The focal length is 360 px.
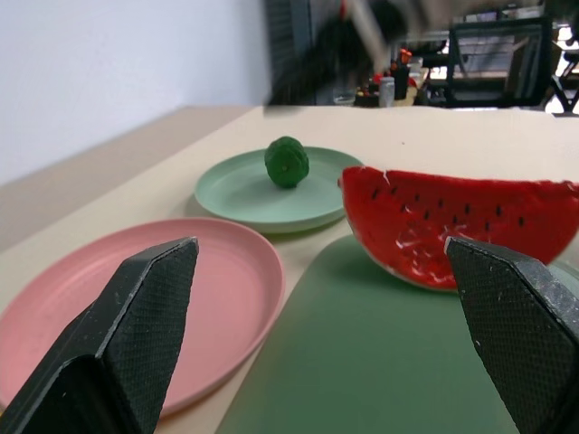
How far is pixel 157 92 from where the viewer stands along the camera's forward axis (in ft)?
2.680

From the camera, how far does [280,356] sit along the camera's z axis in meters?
0.228

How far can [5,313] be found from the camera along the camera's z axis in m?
0.256

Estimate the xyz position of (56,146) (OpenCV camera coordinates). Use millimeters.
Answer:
(-412, -128, 619)

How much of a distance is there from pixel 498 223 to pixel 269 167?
0.259m

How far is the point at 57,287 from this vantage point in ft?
0.947

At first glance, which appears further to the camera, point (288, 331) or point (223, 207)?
point (223, 207)

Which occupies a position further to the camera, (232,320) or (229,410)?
(232,320)

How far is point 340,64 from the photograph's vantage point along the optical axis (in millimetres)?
289

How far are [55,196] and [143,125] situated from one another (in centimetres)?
34.5

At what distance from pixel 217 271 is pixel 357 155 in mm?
298

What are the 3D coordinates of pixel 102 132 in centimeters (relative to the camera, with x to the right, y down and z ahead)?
(-37.2, -17.3, 69.9)

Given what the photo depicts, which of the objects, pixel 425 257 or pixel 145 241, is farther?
pixel 145 241

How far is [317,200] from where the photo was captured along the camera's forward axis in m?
0.403

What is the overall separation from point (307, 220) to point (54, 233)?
290 mm

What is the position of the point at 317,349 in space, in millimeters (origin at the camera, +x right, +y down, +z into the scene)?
(18, 85, 230)

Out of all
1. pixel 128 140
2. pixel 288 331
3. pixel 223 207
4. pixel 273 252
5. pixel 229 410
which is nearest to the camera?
pixel 229 410

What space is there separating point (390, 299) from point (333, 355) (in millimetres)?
67

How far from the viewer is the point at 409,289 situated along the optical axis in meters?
0.273

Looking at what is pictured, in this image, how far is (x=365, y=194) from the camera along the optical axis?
27.8cm

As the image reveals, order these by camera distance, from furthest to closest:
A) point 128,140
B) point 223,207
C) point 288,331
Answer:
point 128,140, point 223,207, point 288,331

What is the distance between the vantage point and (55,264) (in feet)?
0.980

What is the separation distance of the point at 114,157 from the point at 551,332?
66.9cm
